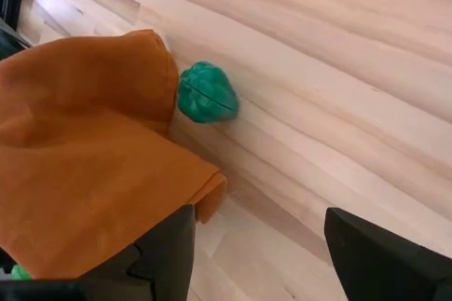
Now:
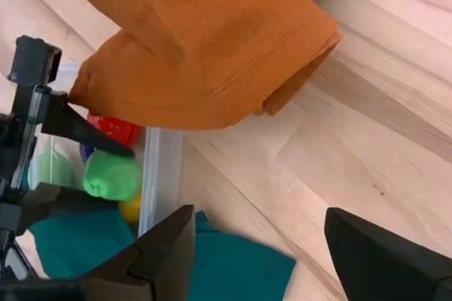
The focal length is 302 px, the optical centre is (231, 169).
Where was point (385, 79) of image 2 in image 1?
[281, 196]
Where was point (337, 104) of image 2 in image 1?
[250, 216]
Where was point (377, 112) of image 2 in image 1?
[279, 224]
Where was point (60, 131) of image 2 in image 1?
moved
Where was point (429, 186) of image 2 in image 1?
[327, 292]
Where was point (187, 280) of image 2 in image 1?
on the gripper
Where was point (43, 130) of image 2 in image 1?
moved
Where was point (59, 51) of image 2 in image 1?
moved
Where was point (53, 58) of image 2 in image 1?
moved
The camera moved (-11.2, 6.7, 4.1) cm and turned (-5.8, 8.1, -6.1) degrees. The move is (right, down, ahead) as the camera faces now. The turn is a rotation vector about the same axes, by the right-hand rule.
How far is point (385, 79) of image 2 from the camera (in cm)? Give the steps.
In image 1: (281, 196)
Lens distortion: small
Without the rotation = (281, 196) rotated by (5.8, -8.1, 6.1) degrees = (236, 168)
Disparity in x = 236 - 385 = -149 px
Pixels from centre = 236 - 231 = 5 px
Depth = (focal length * move right - pixels from centre * move ahead) / disparity = (302 * (-11.2) - 5 * 4.1) / (-149) = (-3382.4 - 20.5) / (-149) = -3402.9 / (-149) = 22.8 cm
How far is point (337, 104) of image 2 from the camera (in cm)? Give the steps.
In image 1: (250, 216)
Lens distortion: small
Without the rotation = (250, 216) rotated by (5.8, -8.1, 6.1) degrees = (204, 185)
Disparity in x = 204 - 337 = -133 px
Pixels from centre = 204 - 231 = -27 px
Depth = (focal length * move right - pixels from centre * move ahead) / disparity = (302 * (-11.2) - (-27) * 4.1) / (-133) = (-3382.4 - (-110.7)) / (-133) = -3271.7 / (-133) = 24.6 cm
